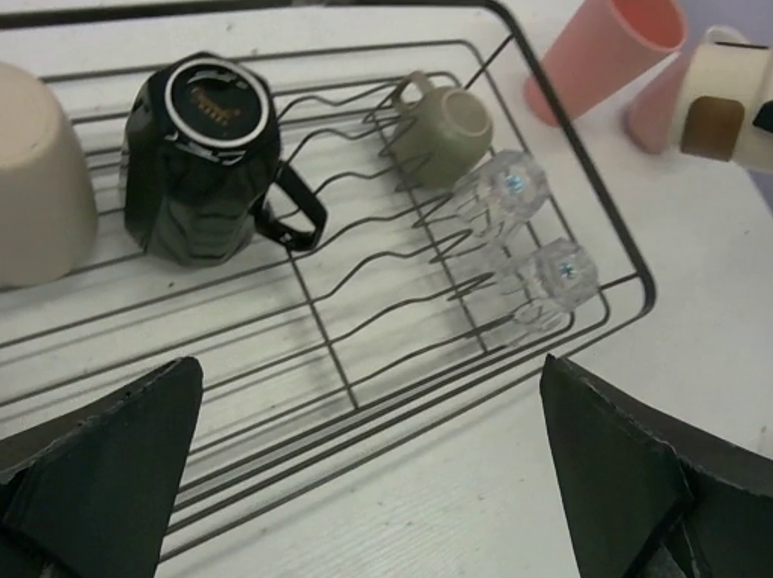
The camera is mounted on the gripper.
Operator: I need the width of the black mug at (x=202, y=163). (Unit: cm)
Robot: 8.4
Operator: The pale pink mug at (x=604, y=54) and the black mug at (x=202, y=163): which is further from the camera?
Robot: pale pink mug
